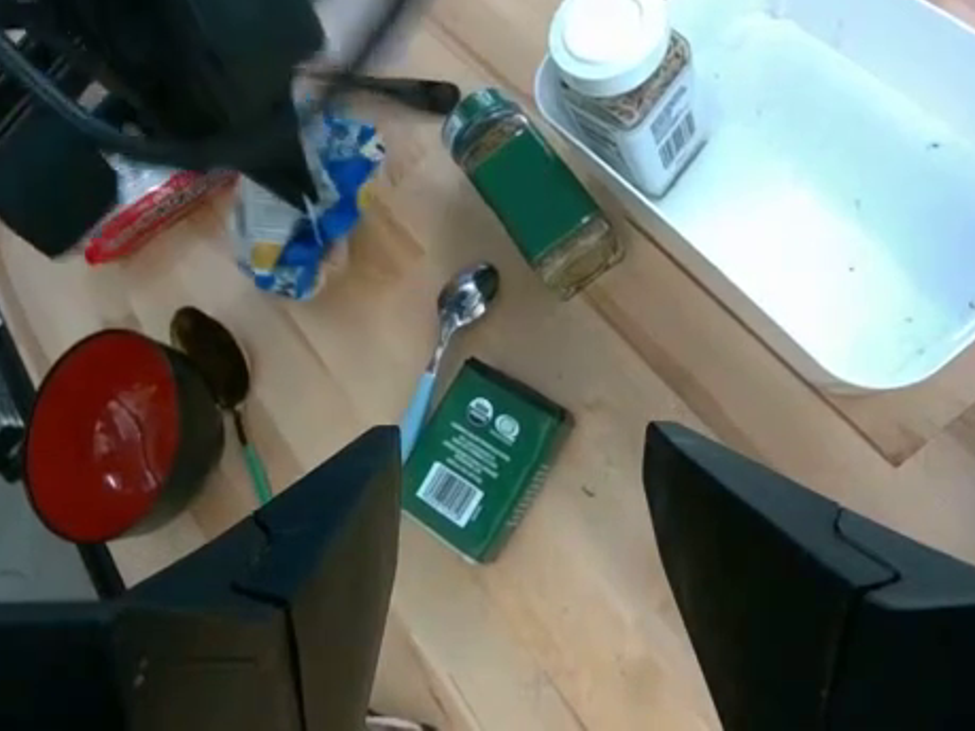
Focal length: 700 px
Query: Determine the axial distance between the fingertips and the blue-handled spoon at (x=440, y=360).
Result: The forward distance from the fingertips along the tool axis to the blue-handled spoon at (x=440, y=360) is 24.0 centimetres.
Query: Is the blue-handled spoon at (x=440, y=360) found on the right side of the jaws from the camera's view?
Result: No
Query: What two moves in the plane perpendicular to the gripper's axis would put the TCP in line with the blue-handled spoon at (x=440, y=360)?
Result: The alignment correction needed for the blue-handled spoon at (x=440, y=360) in the end effector's frame is 2.8 centimetres left and 7.9 centimetres down.
